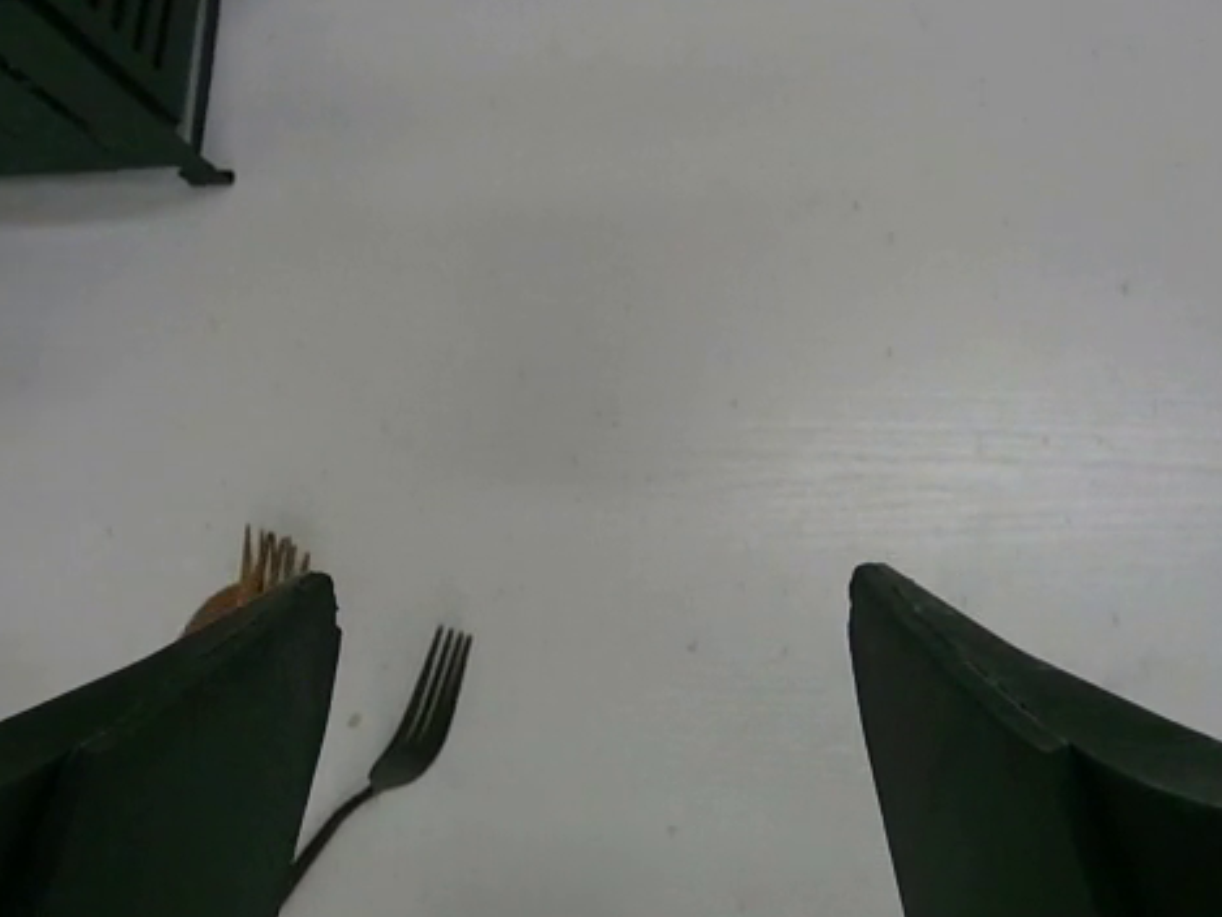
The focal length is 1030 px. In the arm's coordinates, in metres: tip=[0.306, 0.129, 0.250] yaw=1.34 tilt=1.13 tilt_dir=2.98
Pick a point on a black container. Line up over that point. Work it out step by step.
Black container: pixel (45, 48)
Where the gripper would land: (722, 669)
Offset right in the picture: about -0.209 m
Offset up in the picture: about 0.202 m
Picture right, in the arm's axes = (cos(yaw), sin(yaw)) = (cos(1.34), sin(1.34)) = (0.229, 0.973)
Picture up, in the arm's axes = (-sin(yaw), cos(yaw)) = (-0.973, 0.229)
Move = offset right * picture right + offset up * picture up = -0.209 * (0.229, 0.973) + 0.202 * (-0.973, 0.229) = (-0.244, -0.157) m
Target = tip + move = (0.306, 0.129) + (-0.244, -0.157) = (0.062, -0.028) m
Distance to move = sqrt((-0.244)^2 + (-0.157)^2) = 0.290 m
Lined up already (within 0.02 m)? 0.290 >= 0.02, so no
